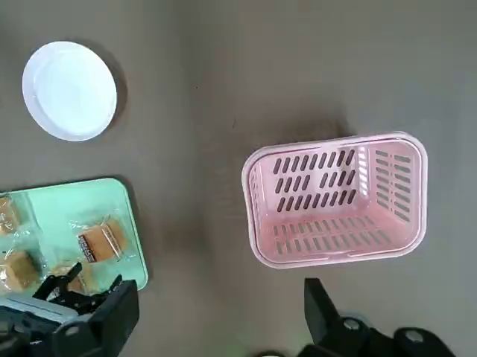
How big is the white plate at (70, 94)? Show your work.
Real size ≈ 18.5 cm
Edges: (69, 42), (69, 140)
Apparent size = 140 - 42 = 98 px
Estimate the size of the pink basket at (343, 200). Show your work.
Real size ≈ 27.5 cm
Edges: (246, 210), (426, 191)
Apparent size = sqrt((426 - 246)^2 + (210 - 191)^2) = 181 px
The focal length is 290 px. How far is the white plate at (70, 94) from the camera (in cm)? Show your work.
Depth = focal length * real size / apparent size = 290 * 18.5 / 98 = 54.7 cm
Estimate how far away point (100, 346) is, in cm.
9.8
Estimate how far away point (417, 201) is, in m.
0.445
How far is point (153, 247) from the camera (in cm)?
63.8
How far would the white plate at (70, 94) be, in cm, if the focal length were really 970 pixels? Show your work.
Depth = focal length * real size / apparent size = 970 * 18.5 / 98 = 183.1 cm
